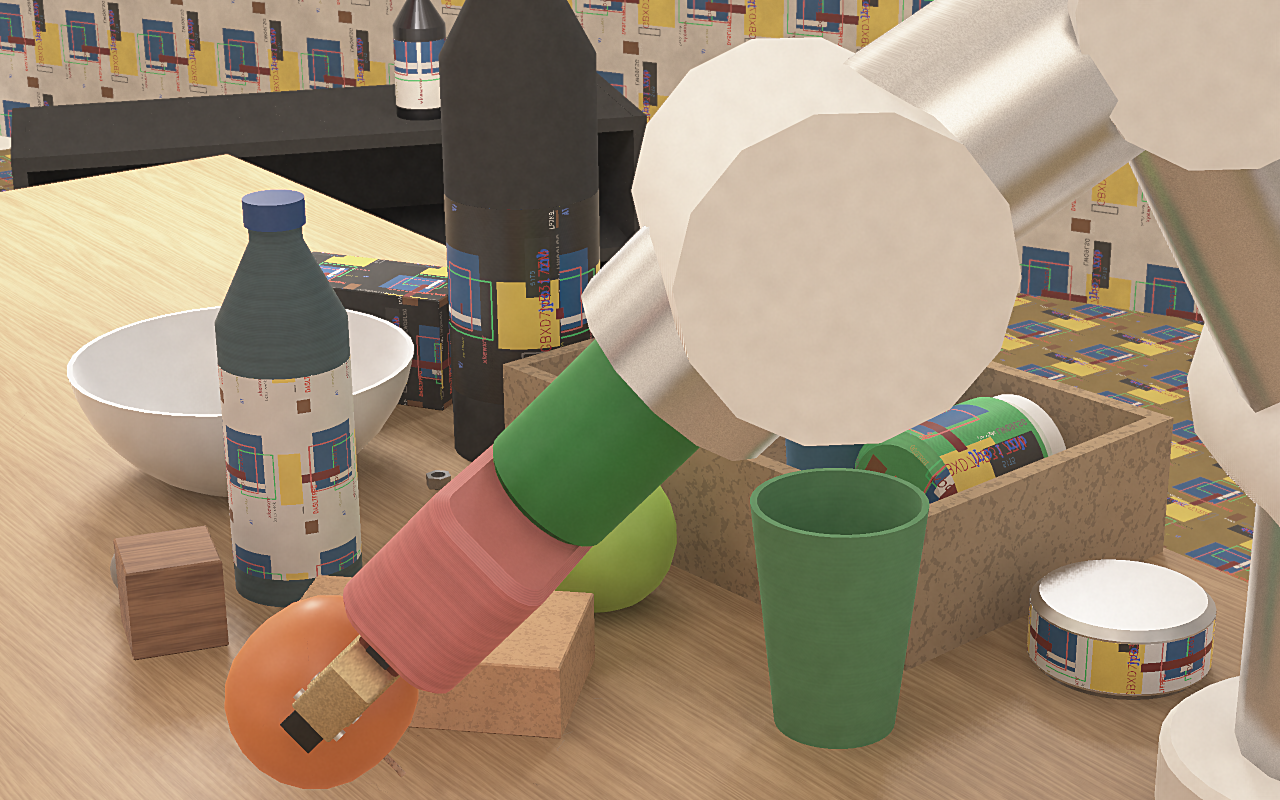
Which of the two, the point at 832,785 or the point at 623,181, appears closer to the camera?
the point at 832,785

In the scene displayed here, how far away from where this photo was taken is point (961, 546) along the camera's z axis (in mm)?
1038

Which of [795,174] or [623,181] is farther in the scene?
[623,181]

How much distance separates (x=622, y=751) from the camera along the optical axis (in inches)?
38.02

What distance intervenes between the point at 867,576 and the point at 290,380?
30.8 centimetres

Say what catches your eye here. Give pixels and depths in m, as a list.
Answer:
- cup (837,599): 0.932 m
- nut (437,479): 1.244 m

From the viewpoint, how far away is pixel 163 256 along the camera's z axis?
5.530 ft

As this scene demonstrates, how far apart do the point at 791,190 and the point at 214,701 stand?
0.463m

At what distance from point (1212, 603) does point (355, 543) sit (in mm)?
420

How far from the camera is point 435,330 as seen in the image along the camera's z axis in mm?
1347

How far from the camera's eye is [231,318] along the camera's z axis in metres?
1.065

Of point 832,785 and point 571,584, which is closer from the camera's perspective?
point 832,785

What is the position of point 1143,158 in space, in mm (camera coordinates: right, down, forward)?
(178, -86, 784)

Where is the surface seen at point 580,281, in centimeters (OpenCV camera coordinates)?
(-3.4, -6.7, 124.9)

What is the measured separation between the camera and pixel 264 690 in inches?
31.69

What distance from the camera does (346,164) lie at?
302.2 cm

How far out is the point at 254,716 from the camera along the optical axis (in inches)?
31.79

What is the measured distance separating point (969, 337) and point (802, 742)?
0.325 meters
